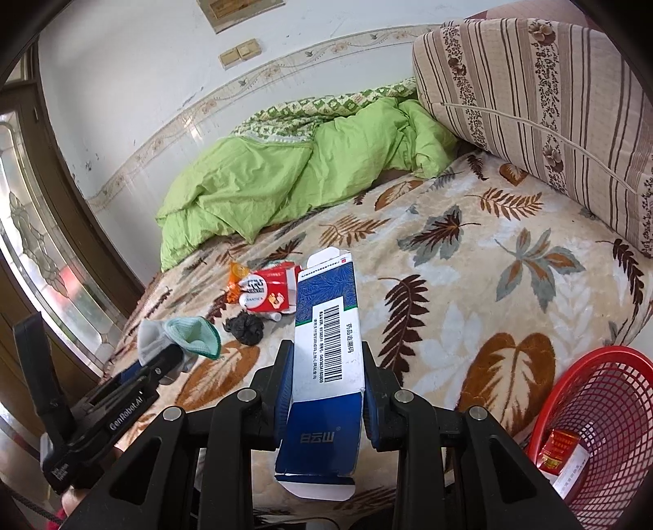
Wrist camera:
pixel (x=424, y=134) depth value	569 millimetres.
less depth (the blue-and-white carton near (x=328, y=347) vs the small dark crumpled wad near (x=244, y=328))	The blue-and-white carton.
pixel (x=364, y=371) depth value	95 millimetres.
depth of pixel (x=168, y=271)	828 millimetres.
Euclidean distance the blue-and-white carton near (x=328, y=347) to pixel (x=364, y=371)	19 millimetres.
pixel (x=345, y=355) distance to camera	101 millimetres.
